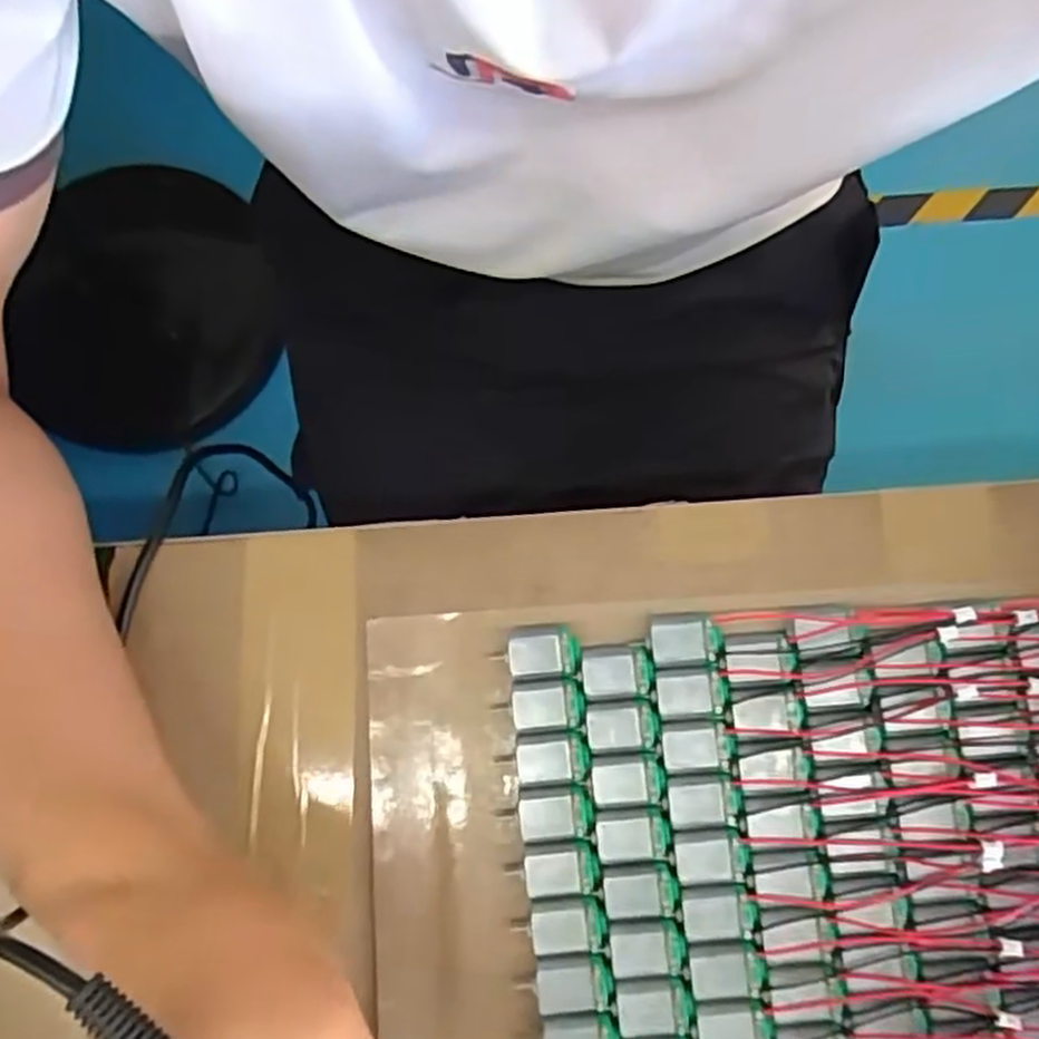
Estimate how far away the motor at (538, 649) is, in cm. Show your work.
Endpoints: (506, 651), (579, 651)
Physical size ~ 2.8 cm
Apparent size = 579 - 506 = 73 px
Focal length ~ 840 px
Distance = focal length * physical size / apparent size = 840 * 2.8 / 73 = 32.2 cm
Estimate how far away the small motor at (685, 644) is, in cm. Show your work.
Endpoints: (649, 641), (721, 641)
Physical size ~ 2.8 cm
Apparent size = 721 - 649 = 72 px
Distance = focal length * physical size / apparent size = 840 * 2.8 / 72 = 32.7 cm
